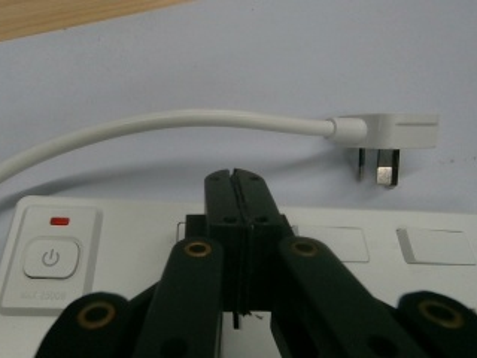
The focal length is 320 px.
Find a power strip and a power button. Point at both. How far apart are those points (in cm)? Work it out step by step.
Power strip: at (87, 245), depth ≈ 11.5 cm
Power button: at (52, 255), depth ≈ 11.2 cm
Difference in the image plane ≈ 1.1 cm
Depth difference = 11.5 - 11.2 = 0.3 cm
Straight-line distance = √(difference in the image plane² + depth difference²) = √(1.1² + 0.3²) = 1.1 cm
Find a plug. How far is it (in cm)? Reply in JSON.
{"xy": [406, 130], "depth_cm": 14.3}
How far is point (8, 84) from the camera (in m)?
0.181
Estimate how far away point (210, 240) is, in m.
0.074
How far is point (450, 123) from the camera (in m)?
0.195
